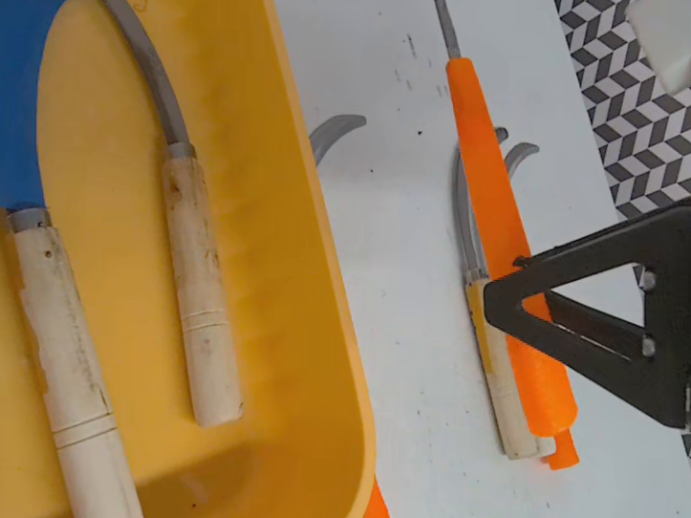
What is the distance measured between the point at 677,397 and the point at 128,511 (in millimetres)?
204

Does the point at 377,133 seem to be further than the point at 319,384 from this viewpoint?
Yes

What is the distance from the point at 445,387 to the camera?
45.3 centimetres

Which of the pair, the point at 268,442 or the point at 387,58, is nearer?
the point at 268,442

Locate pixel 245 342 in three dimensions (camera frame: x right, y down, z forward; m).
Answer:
(-0.051, 0.040, 0.329)

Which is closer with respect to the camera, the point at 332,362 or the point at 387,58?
the point at 332,362

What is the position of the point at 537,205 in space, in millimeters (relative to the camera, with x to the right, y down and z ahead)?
(180, -47, 607)

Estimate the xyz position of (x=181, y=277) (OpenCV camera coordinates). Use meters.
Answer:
(-0.079, 0.009, 0.309)

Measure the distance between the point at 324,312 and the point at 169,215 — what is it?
0.090 m

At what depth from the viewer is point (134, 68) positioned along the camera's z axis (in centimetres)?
33.5

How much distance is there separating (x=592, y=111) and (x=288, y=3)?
1.584ft

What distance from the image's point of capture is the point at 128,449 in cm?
28.8

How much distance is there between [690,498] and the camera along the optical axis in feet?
2.229

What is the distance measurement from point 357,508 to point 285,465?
4.5 cm

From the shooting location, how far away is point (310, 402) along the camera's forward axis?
0.304 metres

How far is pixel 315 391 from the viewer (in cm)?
30.2

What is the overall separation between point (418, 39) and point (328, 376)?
0.337m

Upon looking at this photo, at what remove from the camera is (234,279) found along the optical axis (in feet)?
1.093

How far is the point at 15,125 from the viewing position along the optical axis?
10.99 inches

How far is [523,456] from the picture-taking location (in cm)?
47.4

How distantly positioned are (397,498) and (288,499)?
0.408ft
